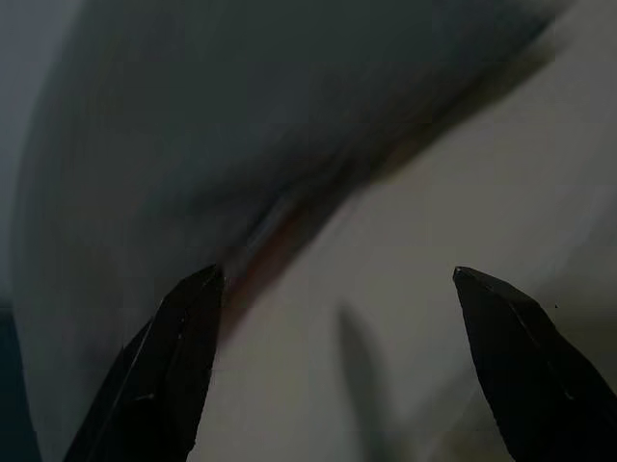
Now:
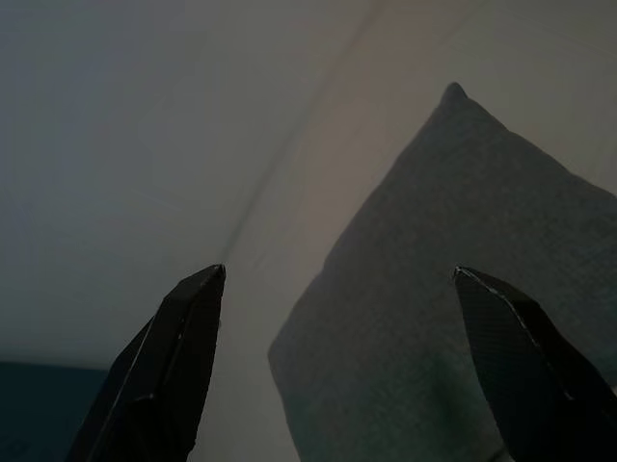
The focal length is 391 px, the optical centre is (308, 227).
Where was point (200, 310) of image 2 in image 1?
on the gripper
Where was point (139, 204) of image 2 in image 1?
out of view
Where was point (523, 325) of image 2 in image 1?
on the gripper
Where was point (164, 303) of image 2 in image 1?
on the gripper
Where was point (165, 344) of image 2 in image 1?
on the gripper
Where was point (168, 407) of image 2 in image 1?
on the gripper
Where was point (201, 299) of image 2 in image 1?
on the gripper
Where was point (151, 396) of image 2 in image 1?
on the gripper
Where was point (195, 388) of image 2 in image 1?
on the gripper
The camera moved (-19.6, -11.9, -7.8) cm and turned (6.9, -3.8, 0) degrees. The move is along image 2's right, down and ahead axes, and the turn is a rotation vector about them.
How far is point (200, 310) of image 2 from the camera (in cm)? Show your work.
In image 1: it moves with the camera, so can't triangulate
Estimated depth ≈ 8.8 cm
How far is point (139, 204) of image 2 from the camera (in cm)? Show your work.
In image 1: out of view, so can't triangulate
Estimated depth ≈ 80.6 cm
